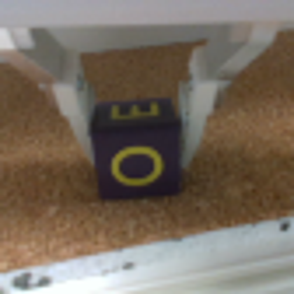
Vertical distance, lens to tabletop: 96 millimetres
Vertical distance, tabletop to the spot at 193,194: 0 millimetres
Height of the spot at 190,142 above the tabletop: 18 millimetres
